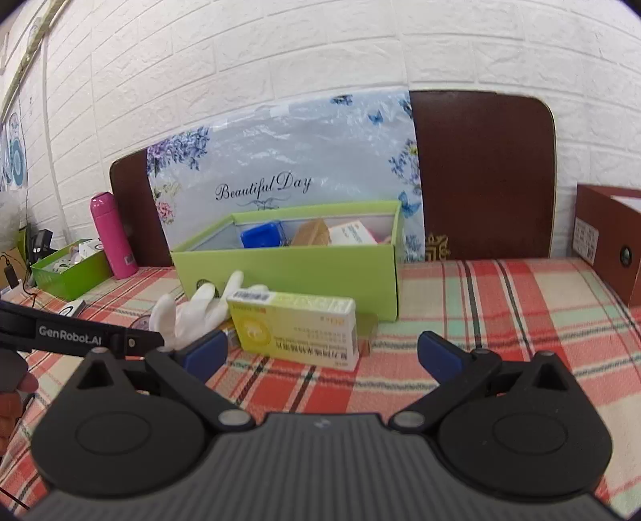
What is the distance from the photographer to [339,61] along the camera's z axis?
0.36 meters

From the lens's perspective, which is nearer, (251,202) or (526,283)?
(526,283)

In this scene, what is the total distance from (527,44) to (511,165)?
0.647 feet

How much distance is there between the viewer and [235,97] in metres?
0.42

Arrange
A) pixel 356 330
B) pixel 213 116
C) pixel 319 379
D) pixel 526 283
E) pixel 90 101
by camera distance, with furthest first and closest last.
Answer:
pixel 90 101 → pixel 213 116 → pixel 526 283 → pixel 356 330 → pixel 319 379

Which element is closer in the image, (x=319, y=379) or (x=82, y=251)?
(x=319, y=379)

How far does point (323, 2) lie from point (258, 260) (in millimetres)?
389

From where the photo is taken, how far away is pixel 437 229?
15.71 inches

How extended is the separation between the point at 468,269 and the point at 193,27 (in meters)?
0.60

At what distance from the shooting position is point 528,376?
65mm

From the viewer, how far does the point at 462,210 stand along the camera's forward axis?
376 millimetres

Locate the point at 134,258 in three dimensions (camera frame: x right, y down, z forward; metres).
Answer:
(-0.428, -0.002, 0.590)

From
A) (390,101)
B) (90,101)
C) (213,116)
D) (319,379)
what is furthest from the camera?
(90,101)

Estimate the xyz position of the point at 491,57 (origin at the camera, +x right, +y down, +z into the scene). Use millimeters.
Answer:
(238, -282, 293)

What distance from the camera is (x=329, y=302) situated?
0.784 feet

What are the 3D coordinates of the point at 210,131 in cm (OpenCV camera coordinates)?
(-17.9, -20.8, 43.0)

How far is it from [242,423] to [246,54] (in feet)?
1.64

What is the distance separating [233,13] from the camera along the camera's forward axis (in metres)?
0.35

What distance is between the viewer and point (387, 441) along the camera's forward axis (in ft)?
0.16

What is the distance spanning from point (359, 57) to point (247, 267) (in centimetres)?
32.4

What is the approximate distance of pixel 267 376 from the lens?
255 mm

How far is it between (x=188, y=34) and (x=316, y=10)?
242 millimetres
